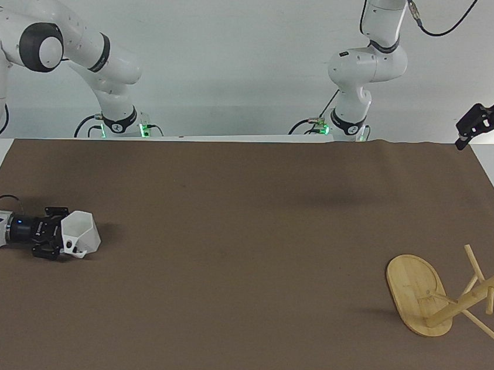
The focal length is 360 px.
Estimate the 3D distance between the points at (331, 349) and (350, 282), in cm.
18.7
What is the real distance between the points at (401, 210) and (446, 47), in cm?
106.4
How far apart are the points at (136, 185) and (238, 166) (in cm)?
33.2
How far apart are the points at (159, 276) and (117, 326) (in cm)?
15.7
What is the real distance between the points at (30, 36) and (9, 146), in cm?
57.6
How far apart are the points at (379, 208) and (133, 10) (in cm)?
123.7
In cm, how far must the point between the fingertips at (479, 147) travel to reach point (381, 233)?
36.6
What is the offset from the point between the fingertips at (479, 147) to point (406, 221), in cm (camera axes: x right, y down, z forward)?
1.2, 16.1, 32.8
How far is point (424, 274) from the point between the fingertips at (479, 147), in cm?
37.0
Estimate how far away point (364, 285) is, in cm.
94.2
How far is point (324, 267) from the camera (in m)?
0.974
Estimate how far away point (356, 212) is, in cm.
107.6
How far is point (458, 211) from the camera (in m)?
1.088
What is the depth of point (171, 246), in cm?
100.1
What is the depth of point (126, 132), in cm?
129.4
